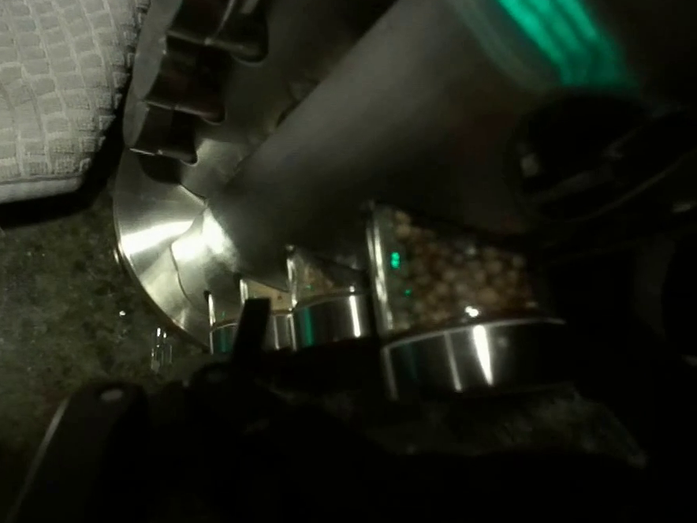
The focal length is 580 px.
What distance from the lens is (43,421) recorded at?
30.5cm

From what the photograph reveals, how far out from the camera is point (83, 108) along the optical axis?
30.4 centimetres

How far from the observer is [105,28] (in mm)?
320

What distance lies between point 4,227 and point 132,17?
140 mm

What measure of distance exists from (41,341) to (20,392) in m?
0.03

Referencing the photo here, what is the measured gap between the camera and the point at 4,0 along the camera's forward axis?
0.32 meters

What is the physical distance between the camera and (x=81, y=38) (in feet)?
1.04

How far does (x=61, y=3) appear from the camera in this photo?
32.3 centimetres

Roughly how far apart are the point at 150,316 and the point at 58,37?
165 millimetres

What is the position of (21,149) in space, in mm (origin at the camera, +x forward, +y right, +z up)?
(290, -169, 58)

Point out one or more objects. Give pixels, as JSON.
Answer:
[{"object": "jar", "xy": [461, 279]}]

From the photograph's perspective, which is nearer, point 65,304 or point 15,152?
point 15,152

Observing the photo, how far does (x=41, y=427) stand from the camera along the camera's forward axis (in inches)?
11.97

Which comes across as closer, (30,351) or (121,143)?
(30,351)

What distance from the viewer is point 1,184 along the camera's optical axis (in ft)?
0.92

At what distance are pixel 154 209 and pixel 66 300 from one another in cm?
7.3

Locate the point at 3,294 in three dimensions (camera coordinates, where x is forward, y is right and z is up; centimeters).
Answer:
(30.6, -18.8, -1.8)
